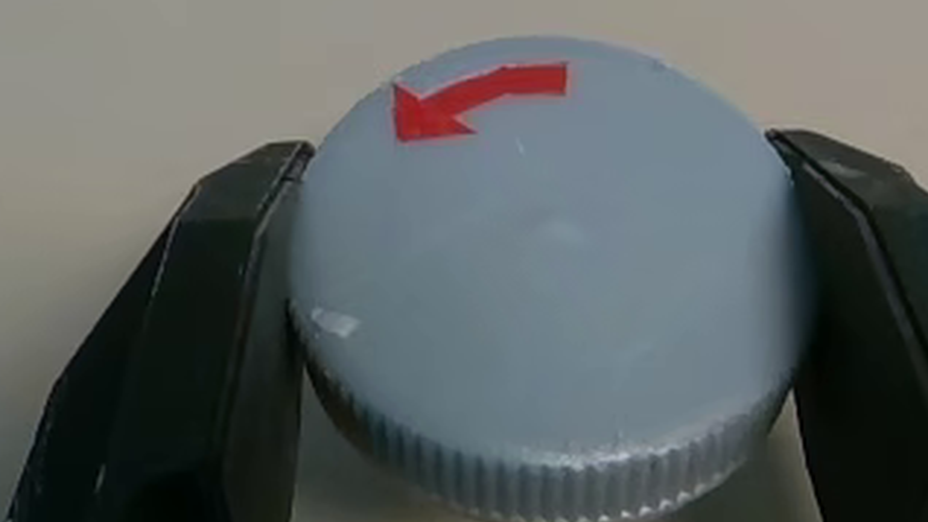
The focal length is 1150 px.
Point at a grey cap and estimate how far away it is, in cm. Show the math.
Position in the image: (555, 272)
Opposite edges: (290, 282), (806, 282)
Apparent size = 806 − 290 = 516 px
Physical size ≈ 4.7 cm
Depth = focal length × physical size ÷ apparent size = 1150 × 4.7 ÷ 516 = 10.5 cm
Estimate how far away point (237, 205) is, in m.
0.105
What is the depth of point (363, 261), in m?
0.106
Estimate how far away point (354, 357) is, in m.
0.100
